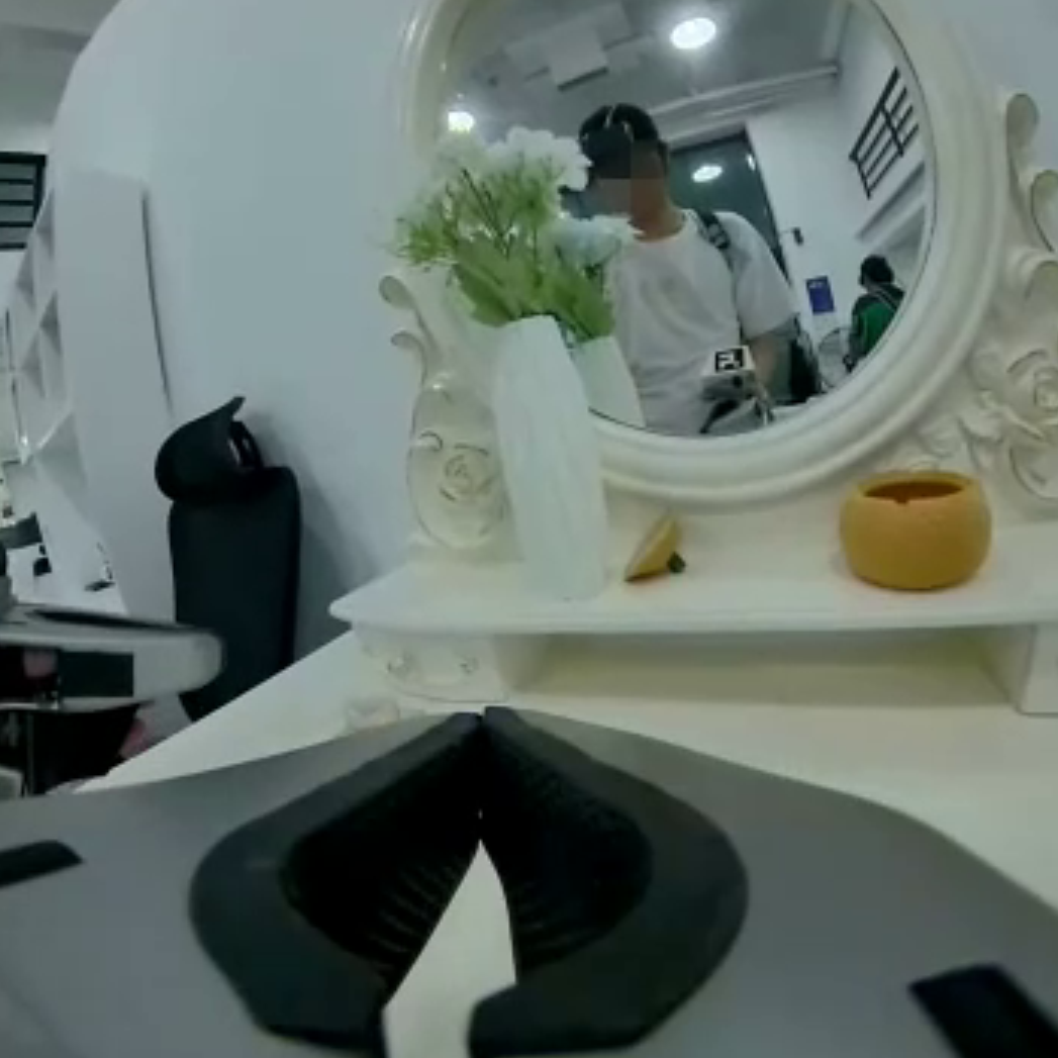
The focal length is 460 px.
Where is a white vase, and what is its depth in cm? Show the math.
Position in the image: (550, 459)
Endpoints: (501, 468), (599, 451)
Span in the image = sqrt((599 - 501)^2 + (468 - 451)^2) = 99 px
Real span ≈ 7.4 cm
Depth = focal length * real span / span in the image = 460 * 7.4 / 99 = 34.4 cm
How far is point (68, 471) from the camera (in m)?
1.138
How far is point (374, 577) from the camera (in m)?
0.722
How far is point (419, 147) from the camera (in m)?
0.410
